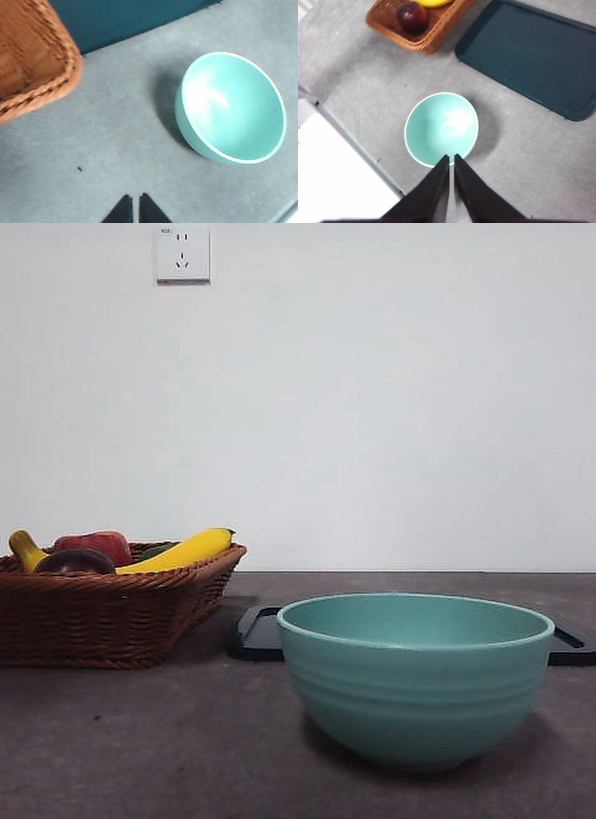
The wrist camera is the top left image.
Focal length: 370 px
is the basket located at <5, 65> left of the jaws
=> yes
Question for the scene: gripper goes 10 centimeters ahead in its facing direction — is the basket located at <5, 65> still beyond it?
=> yes
